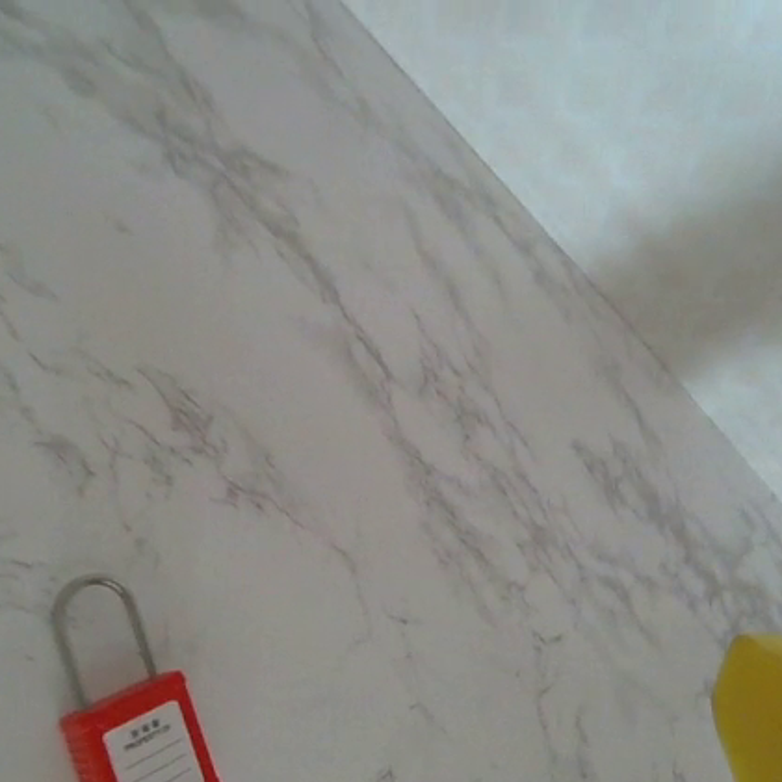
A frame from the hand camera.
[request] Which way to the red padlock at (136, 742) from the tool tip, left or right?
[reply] left
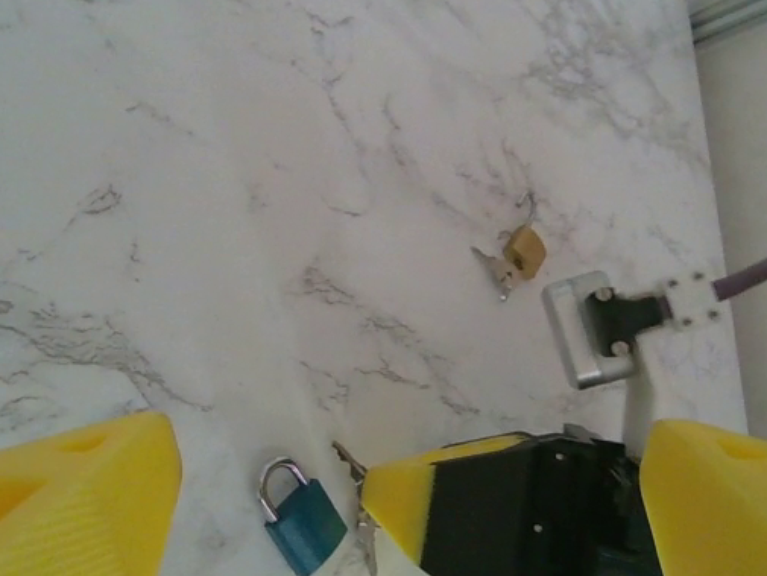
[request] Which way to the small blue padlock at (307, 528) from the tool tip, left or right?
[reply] left
